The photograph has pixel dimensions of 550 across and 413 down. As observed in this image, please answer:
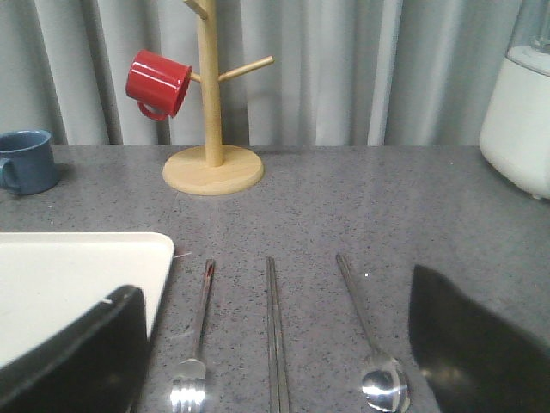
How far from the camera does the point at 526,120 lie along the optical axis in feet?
1.77

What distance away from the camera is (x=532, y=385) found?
65 mm

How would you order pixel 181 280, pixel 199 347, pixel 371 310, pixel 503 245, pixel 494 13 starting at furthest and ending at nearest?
pixel 494 13, pixel 503 245, pixel 181 280, pixel 371 310, pixel 199 347

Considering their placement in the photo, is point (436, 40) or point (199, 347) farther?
point (436, 40)

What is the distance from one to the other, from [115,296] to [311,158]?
0.59 meters

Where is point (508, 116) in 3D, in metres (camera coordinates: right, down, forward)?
(0.314, -0.106, 0.568)

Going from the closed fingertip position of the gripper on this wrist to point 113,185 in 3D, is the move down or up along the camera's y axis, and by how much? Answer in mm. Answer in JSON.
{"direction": "up", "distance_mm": 48}

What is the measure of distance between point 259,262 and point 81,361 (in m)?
0.38

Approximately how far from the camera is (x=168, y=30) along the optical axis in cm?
66.2

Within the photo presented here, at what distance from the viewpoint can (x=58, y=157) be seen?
667mm

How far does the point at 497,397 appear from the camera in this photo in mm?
75

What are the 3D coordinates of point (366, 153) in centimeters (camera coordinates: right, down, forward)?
(15.5, -7.1, 69.8)

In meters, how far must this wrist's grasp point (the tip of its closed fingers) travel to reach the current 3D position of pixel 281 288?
0.31

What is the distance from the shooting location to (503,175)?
2.093 ft

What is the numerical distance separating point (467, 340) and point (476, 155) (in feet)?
2.25

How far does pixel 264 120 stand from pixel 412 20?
0.27 meters

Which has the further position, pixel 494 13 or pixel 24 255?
pixel 494 13

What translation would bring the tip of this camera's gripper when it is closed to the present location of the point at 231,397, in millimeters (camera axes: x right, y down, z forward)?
(-34, 119, 205)

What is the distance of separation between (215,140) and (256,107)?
0.377 ft

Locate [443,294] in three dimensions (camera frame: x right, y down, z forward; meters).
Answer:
(0.040, 0.023, 0.099)

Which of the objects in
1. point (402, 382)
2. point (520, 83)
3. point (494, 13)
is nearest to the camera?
point (402, 382)

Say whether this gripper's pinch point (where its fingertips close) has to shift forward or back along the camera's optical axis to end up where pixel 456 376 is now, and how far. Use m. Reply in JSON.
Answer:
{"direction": "back", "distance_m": 0.025}

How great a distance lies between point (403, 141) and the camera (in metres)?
0.74

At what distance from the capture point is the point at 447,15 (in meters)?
0.63

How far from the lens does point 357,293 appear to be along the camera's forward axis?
414 mm

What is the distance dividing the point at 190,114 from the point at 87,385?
674mm

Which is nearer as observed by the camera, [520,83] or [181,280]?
[181,280]
